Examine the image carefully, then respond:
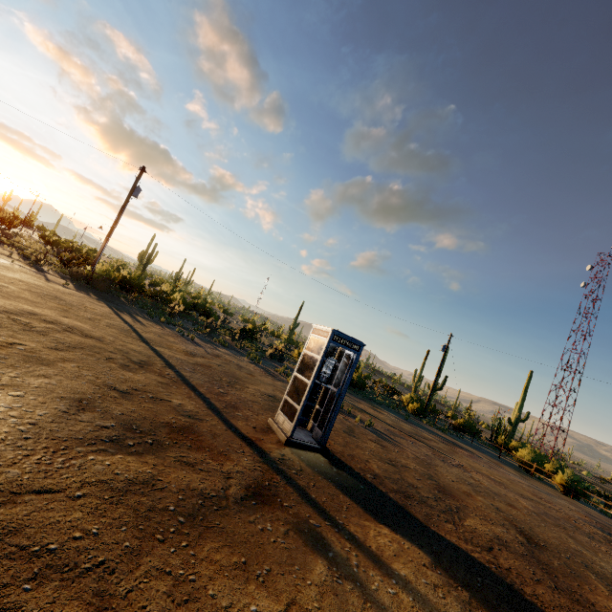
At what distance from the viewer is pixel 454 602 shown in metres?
3.64

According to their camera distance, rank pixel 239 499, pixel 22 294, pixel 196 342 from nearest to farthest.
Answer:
pixel 239 499 < pixel 22 294 < pixel 196 342

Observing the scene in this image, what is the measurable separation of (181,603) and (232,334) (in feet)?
67.3

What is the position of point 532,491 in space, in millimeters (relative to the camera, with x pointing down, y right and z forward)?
(8418, 10289, 13922)

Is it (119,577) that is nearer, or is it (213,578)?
(119,577)

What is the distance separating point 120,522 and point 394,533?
12.9 ft

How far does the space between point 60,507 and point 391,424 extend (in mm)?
16207

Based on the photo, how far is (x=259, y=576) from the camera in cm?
288

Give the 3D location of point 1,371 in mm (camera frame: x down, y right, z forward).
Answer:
(983, -4568, 4590)

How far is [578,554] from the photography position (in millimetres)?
7602

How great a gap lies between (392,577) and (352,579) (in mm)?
649

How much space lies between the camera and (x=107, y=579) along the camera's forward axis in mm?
2250

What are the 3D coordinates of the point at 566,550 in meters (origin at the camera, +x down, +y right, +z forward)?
(5.99, 6.39, 7.51)

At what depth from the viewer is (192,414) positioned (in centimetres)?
607

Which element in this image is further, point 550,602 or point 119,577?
point 550,602

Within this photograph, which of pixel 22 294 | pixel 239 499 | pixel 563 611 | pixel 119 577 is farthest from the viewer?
pixel 22 294

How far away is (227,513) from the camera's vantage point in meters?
3.59

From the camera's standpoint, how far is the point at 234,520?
351cm

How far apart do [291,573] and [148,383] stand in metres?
4.96

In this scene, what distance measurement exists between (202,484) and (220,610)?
168cm

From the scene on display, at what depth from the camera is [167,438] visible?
4.75 m

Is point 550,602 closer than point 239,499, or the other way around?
point 239,499

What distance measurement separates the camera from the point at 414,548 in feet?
14.6
